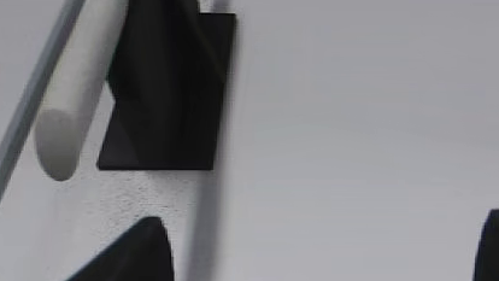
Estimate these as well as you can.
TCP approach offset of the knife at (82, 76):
157 mm.
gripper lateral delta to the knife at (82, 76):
Left 107 mm.
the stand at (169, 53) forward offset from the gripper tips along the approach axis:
288 mm.
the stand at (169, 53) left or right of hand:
Left.
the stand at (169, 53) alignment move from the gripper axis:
Left 101 mm / down 39 mm.
